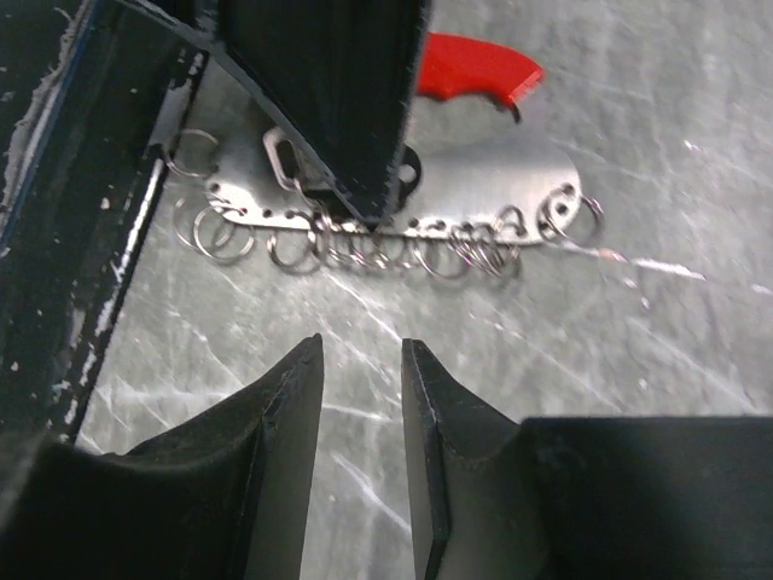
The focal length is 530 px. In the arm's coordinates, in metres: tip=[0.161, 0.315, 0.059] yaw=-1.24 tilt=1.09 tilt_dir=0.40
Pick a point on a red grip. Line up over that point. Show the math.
Red grip: pixel (470, 67)
Where the gripper would land: (386, 366)
Gap right in the image ~ 0.036 m
Gap up in the image ~ 0.121 m
Image right, in the arm's axes = (cos(yaw), sin(yaw)) = (cos(-1.24), sin(-1.24)) = (0.325, -0.946)
Image up, in the arm's axes = (-sin(yaw), cos(yaw)) = (0.946, 0.325)
Move = gap right * image right + gap up * image up = 0.036 * (0.325, -0.946) + 0.121 * (0.946, 0.325) = (0.126, 0.005) m
New position = tip + move = (0.161, 0.315) + (0.126, 0.005) = (0.287, 0.320) m
Length of the move = sqrt(0.126**2 + 0.005**2) = 0.126 m
Already lined up (within 0.02 m)? 0.126 >= 0.02, so no
